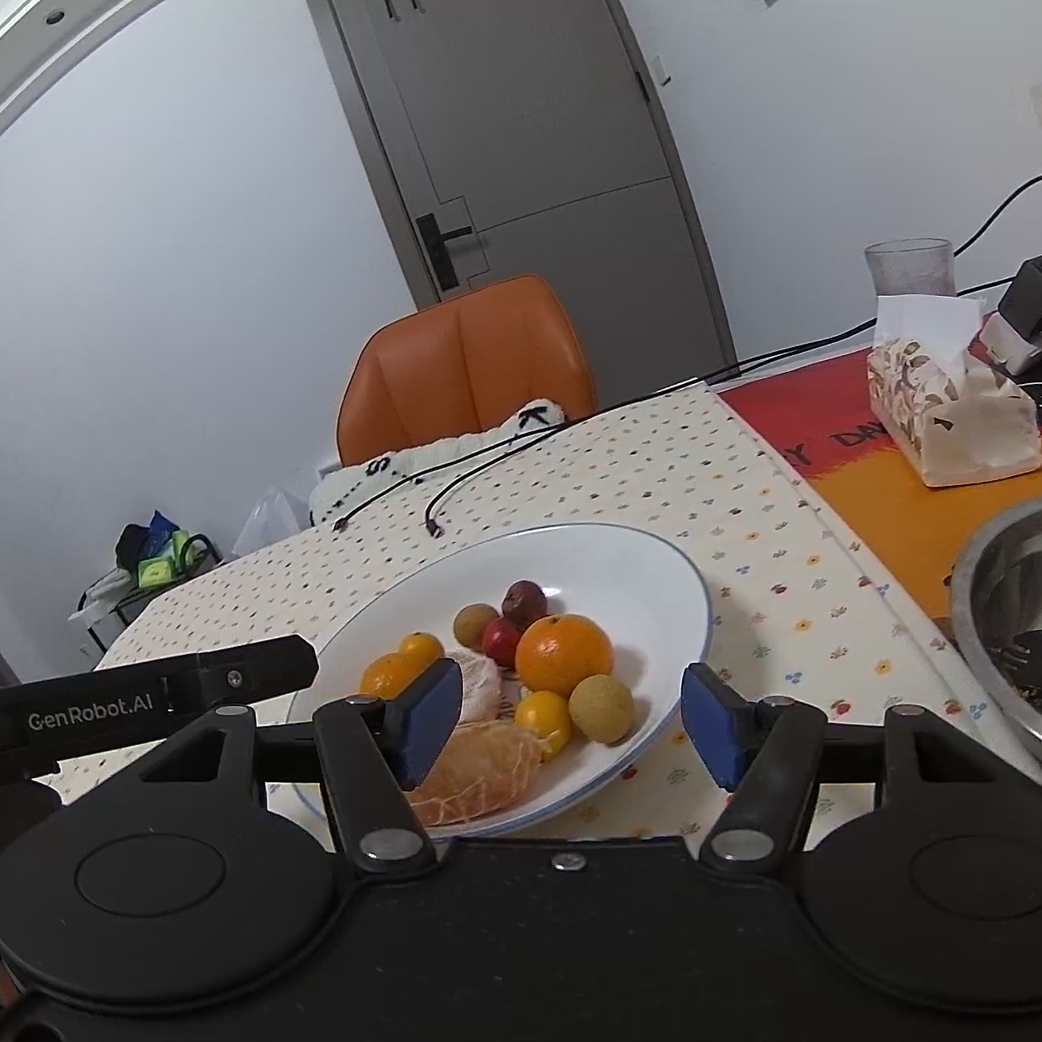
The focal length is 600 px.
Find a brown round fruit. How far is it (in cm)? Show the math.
Position in the image: (602, 708)
Endpoints: (577, 728), (630, 691)
Span in the image = sqrt((630 - 577)^2 + (728 - 691)^2) = 65 px
Actual span ≈ 2.5 cm
Depth = focal length * actual span / span in the image = 600 * 2.5 / 65 = 23.1 cm
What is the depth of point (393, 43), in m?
1.27
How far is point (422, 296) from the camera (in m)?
1.63
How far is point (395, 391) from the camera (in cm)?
98.3
